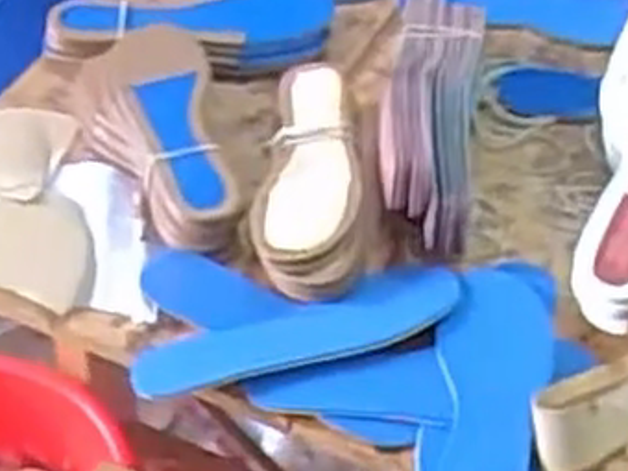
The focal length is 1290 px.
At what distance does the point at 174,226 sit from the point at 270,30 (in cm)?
24.0

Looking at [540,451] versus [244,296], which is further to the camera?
[244,296]

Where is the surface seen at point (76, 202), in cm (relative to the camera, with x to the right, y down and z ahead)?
(-18.1, -2.6, 98.5)

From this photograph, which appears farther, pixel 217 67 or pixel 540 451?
pixel 217 67

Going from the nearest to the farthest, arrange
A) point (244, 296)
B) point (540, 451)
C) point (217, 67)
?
1. point (540, 451)
2. point (244, 296)
3. point (217, 67)

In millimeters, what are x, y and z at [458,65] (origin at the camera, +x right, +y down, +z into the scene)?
(117, -137, 1037)

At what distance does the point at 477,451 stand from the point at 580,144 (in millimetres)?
318

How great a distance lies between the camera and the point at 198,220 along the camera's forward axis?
0.930 meters

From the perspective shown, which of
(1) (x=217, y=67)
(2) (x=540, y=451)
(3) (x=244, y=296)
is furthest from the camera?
(1) (x=217, y=67)

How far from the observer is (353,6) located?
1.162 meters

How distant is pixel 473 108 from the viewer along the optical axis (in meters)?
1.061

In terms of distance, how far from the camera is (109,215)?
97.4 centimetres

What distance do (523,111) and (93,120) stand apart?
1.152ft

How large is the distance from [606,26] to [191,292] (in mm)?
474

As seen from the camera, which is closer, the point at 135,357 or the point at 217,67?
the point at 135,357

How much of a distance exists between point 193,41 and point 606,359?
0.432m

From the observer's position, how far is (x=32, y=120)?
105.4 centimetres

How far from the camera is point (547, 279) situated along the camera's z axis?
0.929m

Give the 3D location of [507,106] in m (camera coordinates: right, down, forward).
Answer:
(0.159, -0.107, 1.066)

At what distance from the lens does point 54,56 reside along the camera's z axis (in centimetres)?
109.9

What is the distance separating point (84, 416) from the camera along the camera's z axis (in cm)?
135.5

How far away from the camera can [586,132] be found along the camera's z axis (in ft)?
3.399

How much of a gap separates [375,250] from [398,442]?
6.71 inches
